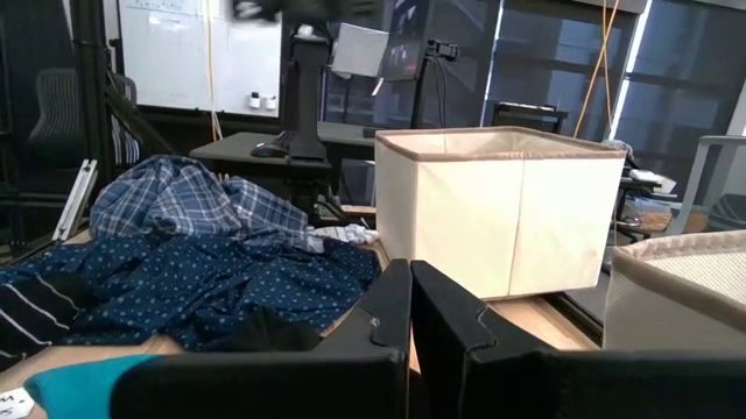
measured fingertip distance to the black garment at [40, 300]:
43 centimeters
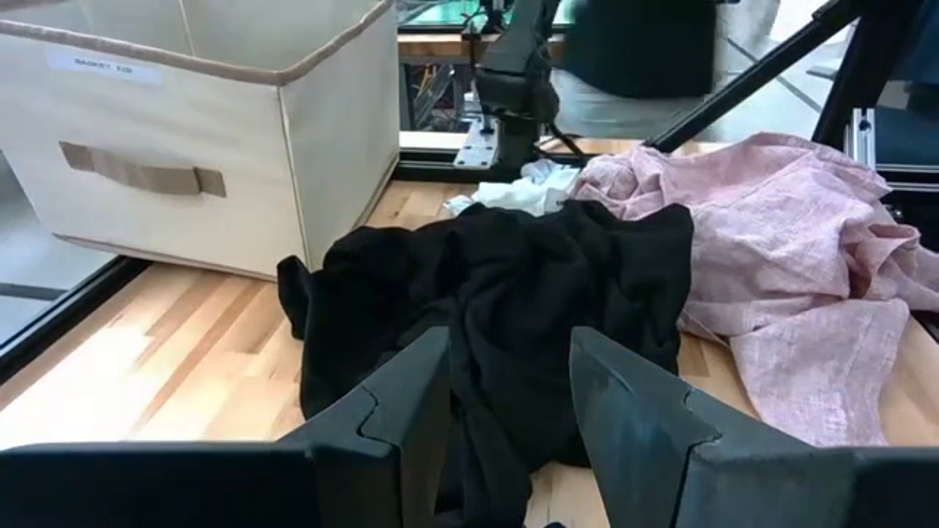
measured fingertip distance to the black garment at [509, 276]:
24 centimeters
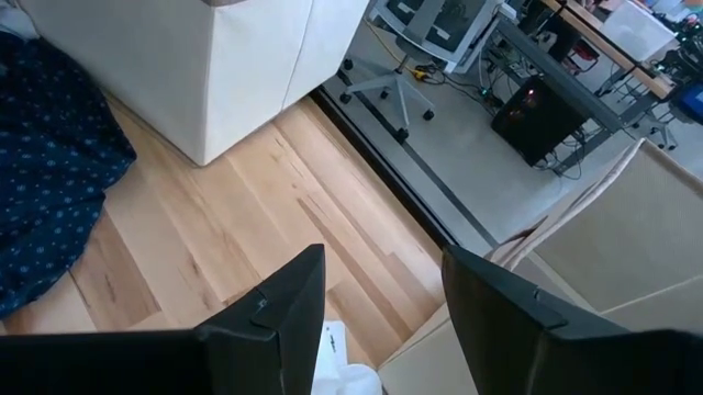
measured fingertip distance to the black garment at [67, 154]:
31 centimeters
